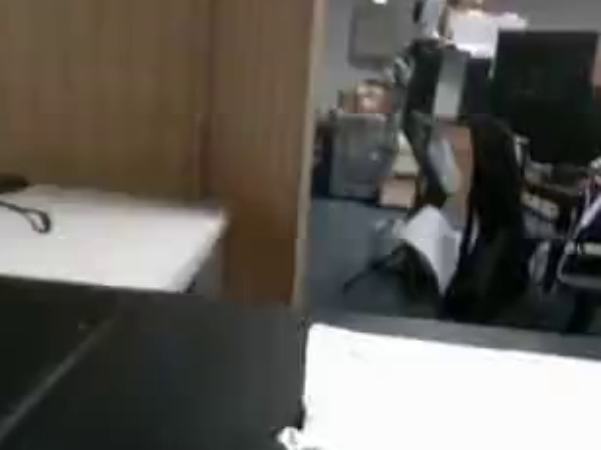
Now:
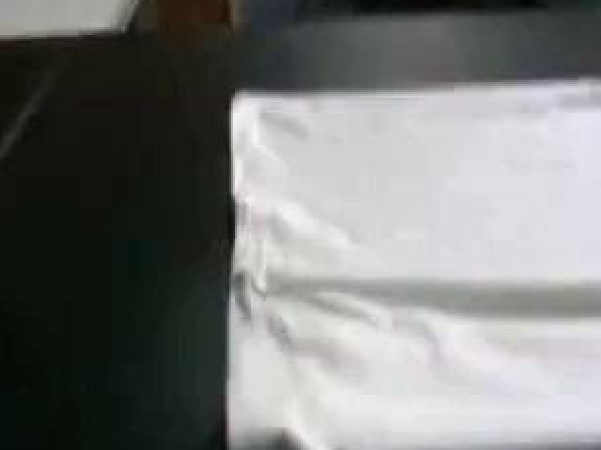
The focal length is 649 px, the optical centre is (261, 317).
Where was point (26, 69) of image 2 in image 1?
[73, 319]
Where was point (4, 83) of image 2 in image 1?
[45, 330]
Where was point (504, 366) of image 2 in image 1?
out of view
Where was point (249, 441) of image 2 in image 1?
out of view
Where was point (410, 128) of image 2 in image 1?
out of view
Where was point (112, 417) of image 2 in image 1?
out of view
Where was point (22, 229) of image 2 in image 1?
out of view
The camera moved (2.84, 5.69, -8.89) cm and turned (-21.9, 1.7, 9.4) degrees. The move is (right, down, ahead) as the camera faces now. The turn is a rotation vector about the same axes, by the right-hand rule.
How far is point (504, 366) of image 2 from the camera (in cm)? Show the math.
Same point in image 1: out of view, so can't triangulate
Depth ≈ 27.2 cm
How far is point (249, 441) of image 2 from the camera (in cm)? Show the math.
Same point in image 1: out of view, so can't triangulate
Depth ≈ 24.7 cm
